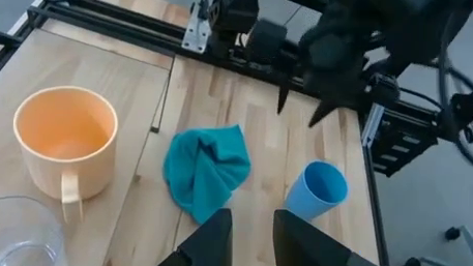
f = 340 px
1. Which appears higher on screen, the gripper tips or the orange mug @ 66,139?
The orange mug @ 66,139
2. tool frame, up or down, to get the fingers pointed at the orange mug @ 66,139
Down
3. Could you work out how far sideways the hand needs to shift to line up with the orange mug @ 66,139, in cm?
Left 18.7cm
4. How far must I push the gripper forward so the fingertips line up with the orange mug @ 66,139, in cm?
26.5cm
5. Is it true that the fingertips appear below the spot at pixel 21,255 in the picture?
No
